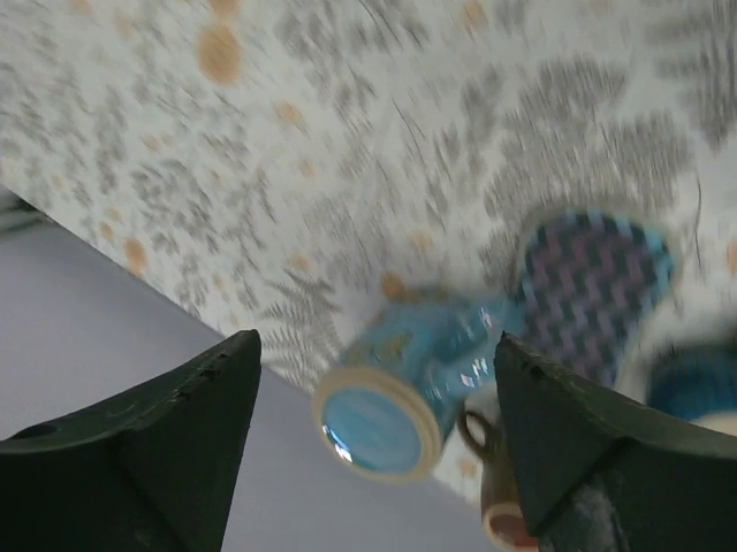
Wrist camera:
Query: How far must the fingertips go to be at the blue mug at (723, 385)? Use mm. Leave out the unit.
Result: 217
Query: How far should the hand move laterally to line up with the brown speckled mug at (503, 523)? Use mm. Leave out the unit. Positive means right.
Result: +79
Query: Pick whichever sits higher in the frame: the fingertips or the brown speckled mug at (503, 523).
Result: the fingertips
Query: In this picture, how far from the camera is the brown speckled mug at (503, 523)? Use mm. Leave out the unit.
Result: 313
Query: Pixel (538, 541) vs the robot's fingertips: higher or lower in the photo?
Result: lower
